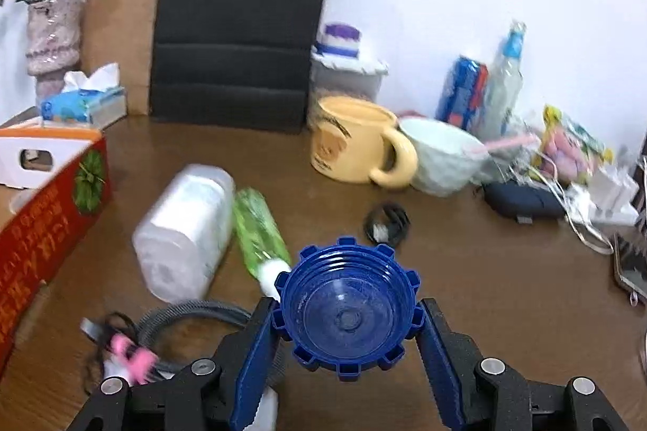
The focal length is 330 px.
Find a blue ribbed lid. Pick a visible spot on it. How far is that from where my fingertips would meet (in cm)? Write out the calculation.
Where the fingertips would meet: at (350, 309), depth ≈ 12.9 cm
Blue ribbed lid: at (348, 310), depth ≈ 10.6 cm
Forward = object depth - fingertip depth = 10.6 - 12.9 = -2.3 cm
Right of the fingertips ≈ -0.1 cm
Down from the fingertips ≈ -0.6 cm
Distance = sqrt(forward^2 + right^2 + down^2) = sqrt((-2.3)^2 + (-0.1)^2 + (-0.6)^2) = 2.4 cm
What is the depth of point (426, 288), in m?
0.254
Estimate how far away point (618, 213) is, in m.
0.454
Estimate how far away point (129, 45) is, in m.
0.390
